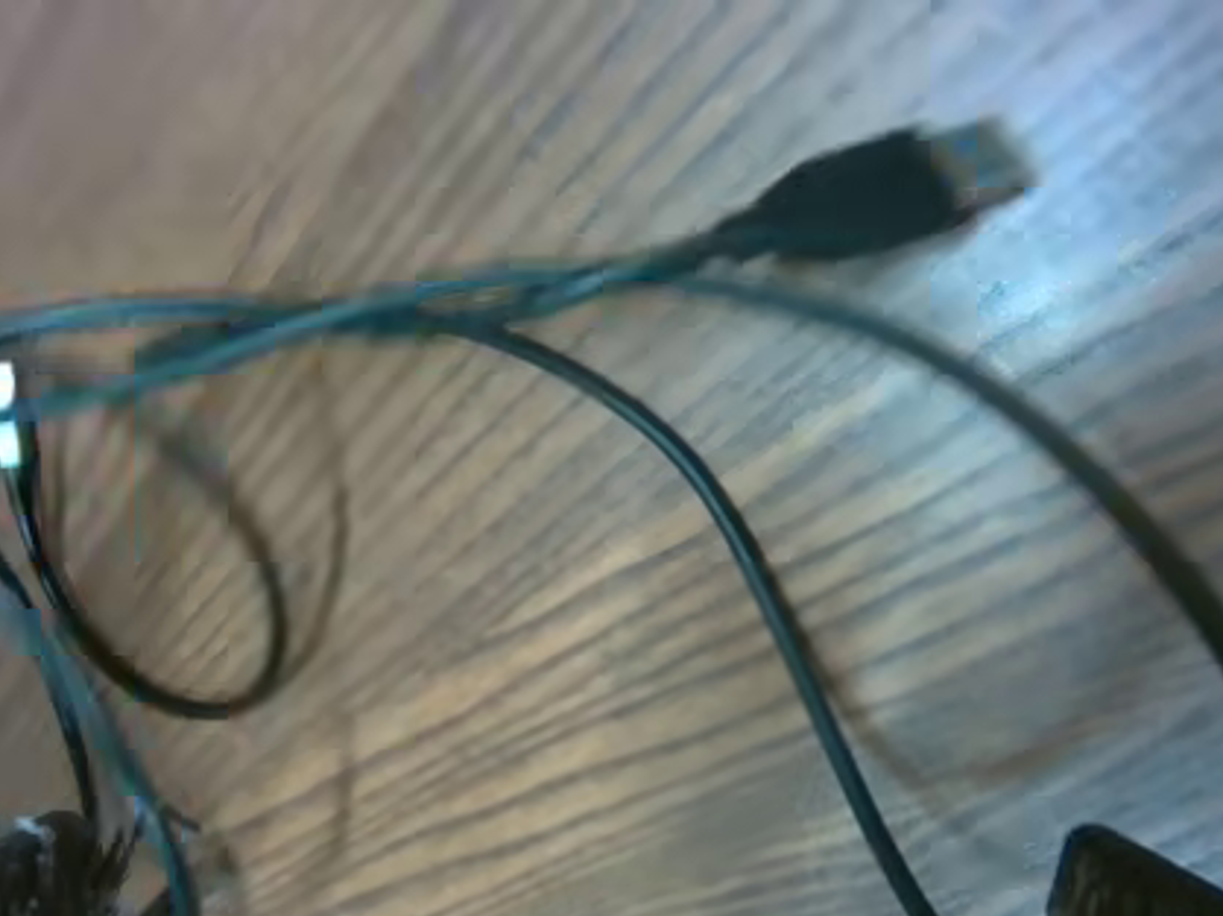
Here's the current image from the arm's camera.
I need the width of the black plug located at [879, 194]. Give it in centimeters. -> That'd be about 2 centimeters.
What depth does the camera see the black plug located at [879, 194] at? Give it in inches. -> I'd say 6 inches.
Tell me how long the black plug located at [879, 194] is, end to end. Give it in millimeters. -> It measures roughly 51 millimeters.
